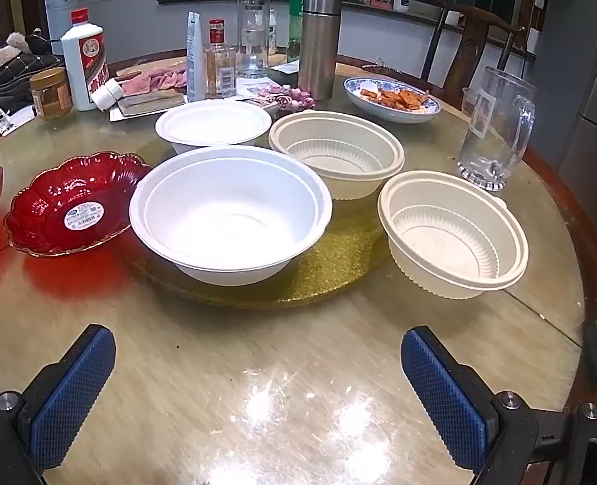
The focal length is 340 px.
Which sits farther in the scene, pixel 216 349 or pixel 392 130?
pixel 392 130

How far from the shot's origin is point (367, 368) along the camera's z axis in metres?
0.250

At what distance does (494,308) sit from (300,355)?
200 millimetres

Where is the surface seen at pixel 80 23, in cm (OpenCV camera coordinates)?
(-35.3, -36.7, 39.6)

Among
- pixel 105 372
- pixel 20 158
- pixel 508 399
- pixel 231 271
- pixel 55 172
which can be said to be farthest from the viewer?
pixel 20 158

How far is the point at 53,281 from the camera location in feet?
0.879

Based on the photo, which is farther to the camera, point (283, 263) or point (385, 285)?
point (385, 285)

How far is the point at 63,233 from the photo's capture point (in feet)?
0.875

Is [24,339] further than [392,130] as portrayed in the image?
No

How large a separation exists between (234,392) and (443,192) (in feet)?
0.871

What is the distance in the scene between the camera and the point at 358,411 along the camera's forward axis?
0.224m

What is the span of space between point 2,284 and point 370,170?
0.429 m

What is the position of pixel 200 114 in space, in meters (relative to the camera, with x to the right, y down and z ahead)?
(-0.119, -0.159, 0.390)

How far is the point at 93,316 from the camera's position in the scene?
252 mm

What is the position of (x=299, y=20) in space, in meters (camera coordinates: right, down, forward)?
(0.016, -0.504, 0.666)

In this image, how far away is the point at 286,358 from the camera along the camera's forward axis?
250 mm

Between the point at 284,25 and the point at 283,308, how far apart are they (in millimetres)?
1595

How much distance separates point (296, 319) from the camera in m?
0.276

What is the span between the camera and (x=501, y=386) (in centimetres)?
23.8

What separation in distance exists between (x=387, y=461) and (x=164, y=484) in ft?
0.492

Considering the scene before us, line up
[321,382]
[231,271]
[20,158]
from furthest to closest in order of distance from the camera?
[20,158]
[321,382]
[231,271]

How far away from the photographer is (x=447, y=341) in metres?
0.270

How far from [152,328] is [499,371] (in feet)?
0.981
